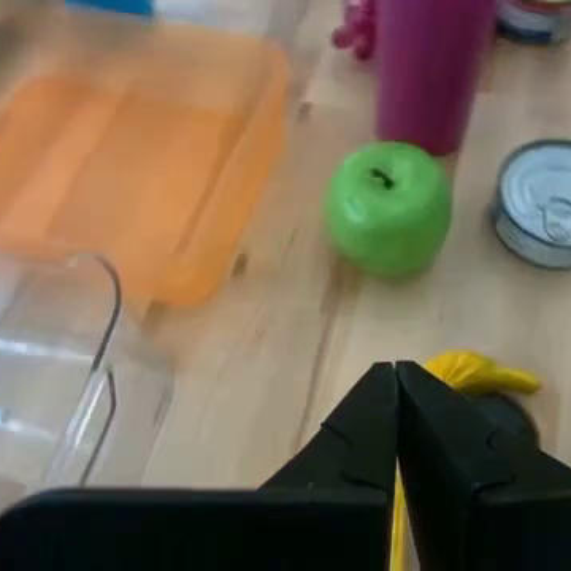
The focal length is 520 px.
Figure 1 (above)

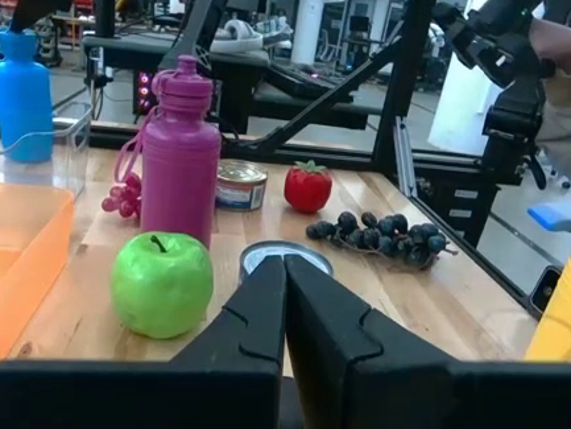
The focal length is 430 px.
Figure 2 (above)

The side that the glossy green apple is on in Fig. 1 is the right.
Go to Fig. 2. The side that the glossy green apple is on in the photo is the left.
